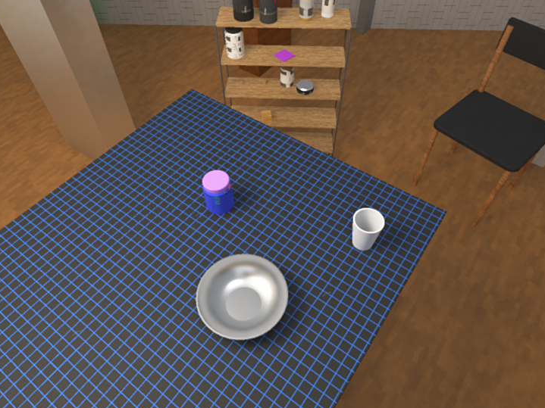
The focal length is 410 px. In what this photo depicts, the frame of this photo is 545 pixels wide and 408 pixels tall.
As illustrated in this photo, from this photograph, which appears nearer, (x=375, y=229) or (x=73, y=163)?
(x=375, y=229)

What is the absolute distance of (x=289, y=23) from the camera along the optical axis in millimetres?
1715

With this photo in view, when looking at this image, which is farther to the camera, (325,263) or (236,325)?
(325,263)

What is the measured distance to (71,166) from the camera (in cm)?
248.2

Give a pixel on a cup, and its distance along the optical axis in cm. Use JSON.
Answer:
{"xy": [366, 223], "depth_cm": 101.0}

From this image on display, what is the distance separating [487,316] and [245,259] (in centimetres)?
144.4

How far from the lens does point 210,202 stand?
1044mm

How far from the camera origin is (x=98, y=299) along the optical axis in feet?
3.09

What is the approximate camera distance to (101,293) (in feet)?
3.12

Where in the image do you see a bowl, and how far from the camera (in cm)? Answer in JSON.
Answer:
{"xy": [242, 297], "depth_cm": 93.7}

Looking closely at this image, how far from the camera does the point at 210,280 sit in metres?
0.93

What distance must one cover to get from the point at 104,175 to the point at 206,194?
13.92 inches

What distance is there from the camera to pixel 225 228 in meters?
1.06

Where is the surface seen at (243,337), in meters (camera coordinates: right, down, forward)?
(-0.059, 0.276, 0.855)

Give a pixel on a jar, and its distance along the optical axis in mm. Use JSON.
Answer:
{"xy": [217, 191], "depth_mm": 1009}

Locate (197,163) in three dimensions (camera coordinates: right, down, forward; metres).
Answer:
(-0.219, -0.117, 1.197)

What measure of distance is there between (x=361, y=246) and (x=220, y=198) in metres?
0.36

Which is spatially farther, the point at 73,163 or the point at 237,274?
the point at 73,163

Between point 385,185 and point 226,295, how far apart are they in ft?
1.74

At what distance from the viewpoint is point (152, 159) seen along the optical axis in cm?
121.0
